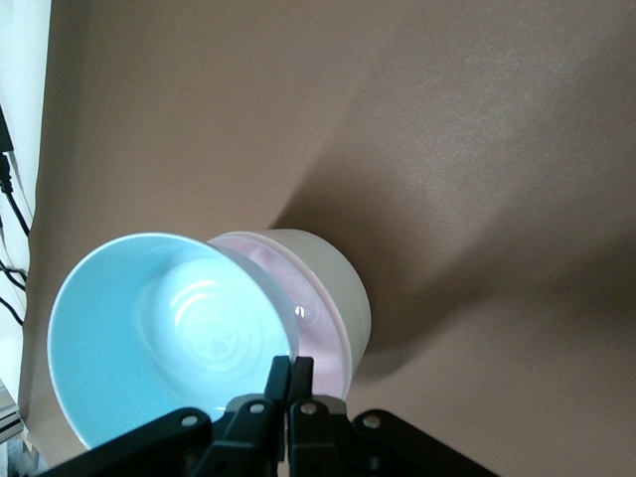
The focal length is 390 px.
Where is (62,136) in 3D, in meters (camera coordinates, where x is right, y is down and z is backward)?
(-0.261, -0.105, -0.385)

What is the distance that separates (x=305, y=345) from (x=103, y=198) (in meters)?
0.292

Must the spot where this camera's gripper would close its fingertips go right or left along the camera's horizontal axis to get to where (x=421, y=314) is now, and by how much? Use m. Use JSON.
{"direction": "right", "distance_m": 0.066}

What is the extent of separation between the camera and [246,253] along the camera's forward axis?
187 mm

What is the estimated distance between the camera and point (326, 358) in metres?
0.182

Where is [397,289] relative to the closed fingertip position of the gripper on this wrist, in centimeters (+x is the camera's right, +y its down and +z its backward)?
(5.3, -3.2, -4.9)

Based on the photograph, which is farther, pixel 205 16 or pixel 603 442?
pixel 205 16

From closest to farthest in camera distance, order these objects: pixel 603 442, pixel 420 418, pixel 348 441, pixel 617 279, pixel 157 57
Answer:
1. pixel 348 441
2. pixel 617 279
3. pixel 603 442
4. pixel 420 418
5. pixel 157 57

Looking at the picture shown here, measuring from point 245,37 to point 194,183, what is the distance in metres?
0.111

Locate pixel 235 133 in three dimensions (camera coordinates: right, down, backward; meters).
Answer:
(-0.055, -0.069, -0.249)

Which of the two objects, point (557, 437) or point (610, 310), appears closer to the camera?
point (610, 310)

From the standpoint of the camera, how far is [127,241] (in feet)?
0.511

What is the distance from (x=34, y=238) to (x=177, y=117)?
1.237 ft

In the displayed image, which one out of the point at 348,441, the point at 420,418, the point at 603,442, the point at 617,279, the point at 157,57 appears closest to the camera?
the point at 348,441

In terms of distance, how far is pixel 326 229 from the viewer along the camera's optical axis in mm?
229

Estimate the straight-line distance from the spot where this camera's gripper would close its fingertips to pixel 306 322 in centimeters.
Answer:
2.9

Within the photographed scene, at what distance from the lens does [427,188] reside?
0.187 meters

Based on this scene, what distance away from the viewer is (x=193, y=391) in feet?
0.654

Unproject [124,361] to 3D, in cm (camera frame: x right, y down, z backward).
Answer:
(-9.8, 6.1, -19.1)

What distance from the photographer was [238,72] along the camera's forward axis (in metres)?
0.233

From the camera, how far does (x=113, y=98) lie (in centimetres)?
31.5

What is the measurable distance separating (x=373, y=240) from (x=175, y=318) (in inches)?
4.43

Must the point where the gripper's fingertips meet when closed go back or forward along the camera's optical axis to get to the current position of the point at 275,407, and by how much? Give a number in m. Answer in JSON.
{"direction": "back", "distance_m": 0.045}

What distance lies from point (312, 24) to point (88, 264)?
0.157 m

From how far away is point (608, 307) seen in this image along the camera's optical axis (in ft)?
0.517

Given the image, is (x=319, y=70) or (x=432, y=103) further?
(x=319, y=70)

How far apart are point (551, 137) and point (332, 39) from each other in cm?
11.3
